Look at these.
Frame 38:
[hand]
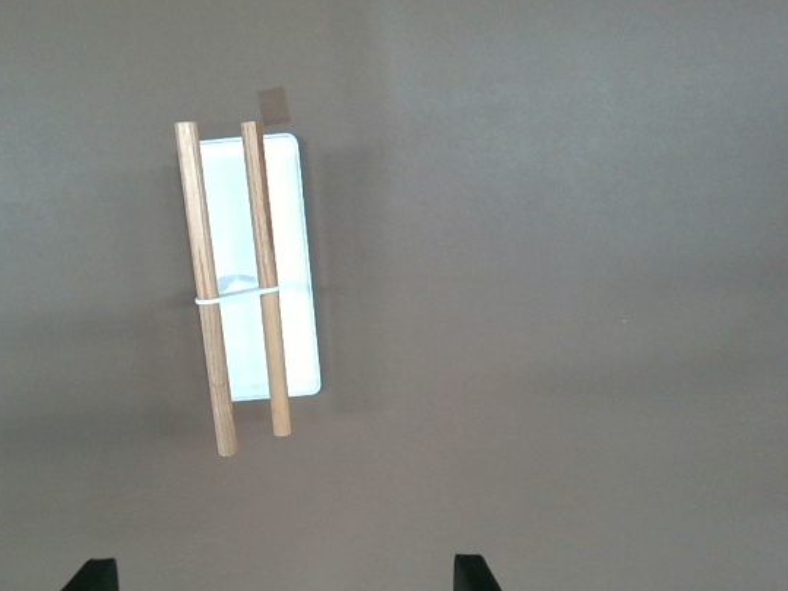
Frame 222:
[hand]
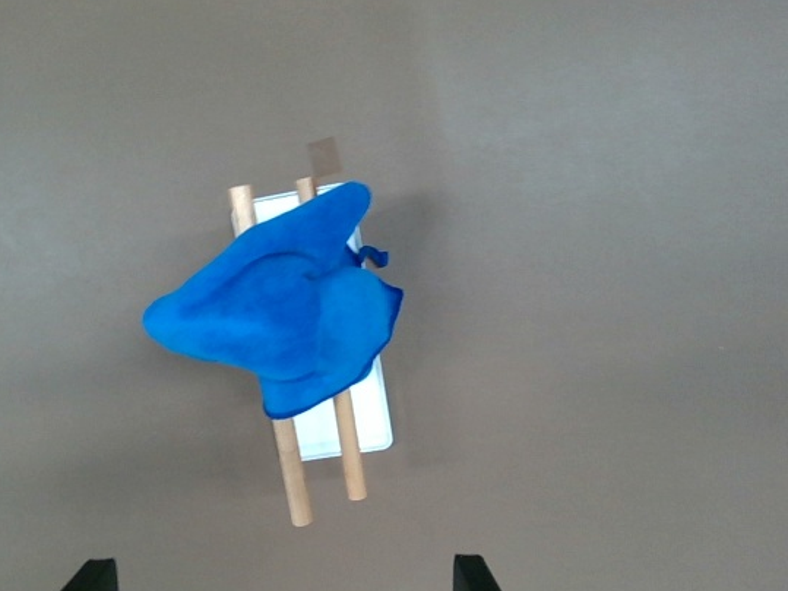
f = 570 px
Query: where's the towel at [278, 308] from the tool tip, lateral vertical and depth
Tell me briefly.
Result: Roughly 0.018 m left, 0.073 m up and 0.191 m forward.
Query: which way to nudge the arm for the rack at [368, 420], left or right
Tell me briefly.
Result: Easy: right.
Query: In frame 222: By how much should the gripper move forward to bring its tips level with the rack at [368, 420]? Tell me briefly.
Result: 0.353 m ahead.
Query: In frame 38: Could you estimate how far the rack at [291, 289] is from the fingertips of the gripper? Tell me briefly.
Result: The gap is 0.384 m.
